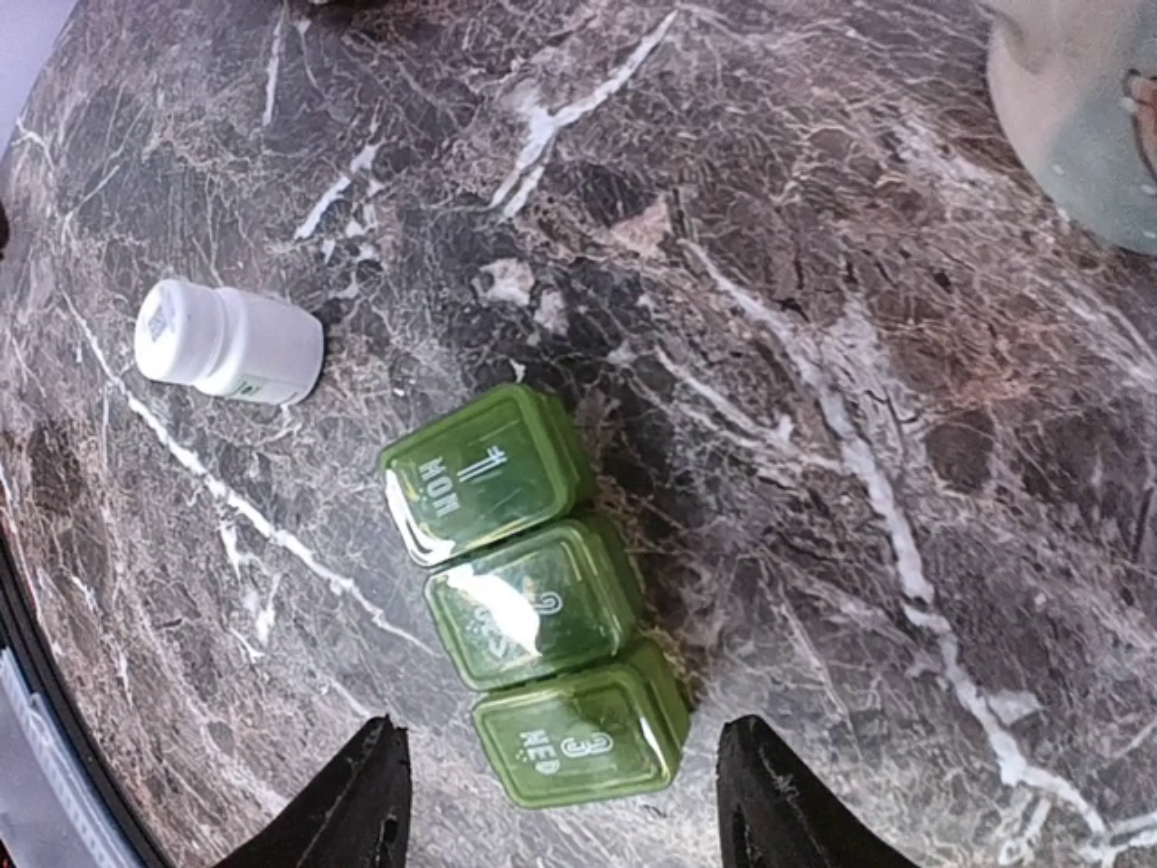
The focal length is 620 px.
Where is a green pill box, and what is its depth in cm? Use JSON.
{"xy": [496, 469], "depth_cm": 12.2}
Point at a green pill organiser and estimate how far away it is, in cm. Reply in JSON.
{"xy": [539, 606], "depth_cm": 11.8}
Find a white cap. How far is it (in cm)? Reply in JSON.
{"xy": [178, 339], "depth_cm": 12.6}
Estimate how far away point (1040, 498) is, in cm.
10.3
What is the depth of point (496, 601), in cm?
12.1
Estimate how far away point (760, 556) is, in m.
0.13
